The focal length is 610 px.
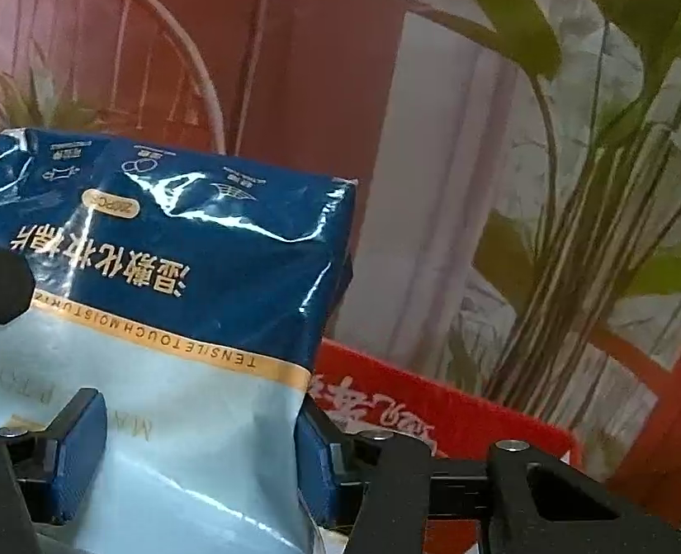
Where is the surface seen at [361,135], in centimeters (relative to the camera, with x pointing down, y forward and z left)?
(-10.4, 45.1, -1.7)

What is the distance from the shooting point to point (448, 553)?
346 mm

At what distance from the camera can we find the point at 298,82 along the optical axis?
44.4 centimetres

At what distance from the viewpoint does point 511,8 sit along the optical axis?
38.2 cm

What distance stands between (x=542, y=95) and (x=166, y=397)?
0.358 meters

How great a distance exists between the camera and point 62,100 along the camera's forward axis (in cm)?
52.0

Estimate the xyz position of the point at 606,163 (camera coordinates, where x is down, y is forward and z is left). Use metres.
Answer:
(-0.076, 0.403, -0.191)

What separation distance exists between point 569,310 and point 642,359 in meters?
0.073

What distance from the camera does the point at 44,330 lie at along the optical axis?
0.134m

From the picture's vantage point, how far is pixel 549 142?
16.34 inches

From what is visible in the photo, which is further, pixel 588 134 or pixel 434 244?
pixel 434 244

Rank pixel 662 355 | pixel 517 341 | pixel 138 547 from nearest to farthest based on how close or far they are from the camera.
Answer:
pixel 138 547
pixel 662 355
pixel 517 341

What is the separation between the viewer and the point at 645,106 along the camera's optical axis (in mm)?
377

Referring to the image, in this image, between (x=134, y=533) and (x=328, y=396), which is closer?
(x=134, y=533)

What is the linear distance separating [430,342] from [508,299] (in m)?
0.077

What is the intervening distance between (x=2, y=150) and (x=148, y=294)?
0.071 meters

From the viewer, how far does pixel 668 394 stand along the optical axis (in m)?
0.431

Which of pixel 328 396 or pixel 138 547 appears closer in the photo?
pixel 138 547

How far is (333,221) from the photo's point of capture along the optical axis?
16.0 cm

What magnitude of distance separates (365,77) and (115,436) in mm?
358

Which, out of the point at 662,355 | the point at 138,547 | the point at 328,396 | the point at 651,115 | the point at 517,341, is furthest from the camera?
the point at 517,341

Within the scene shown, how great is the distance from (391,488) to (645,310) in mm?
416

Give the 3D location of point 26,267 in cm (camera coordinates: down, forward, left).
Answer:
(-0.2, 13.5, 7.5)
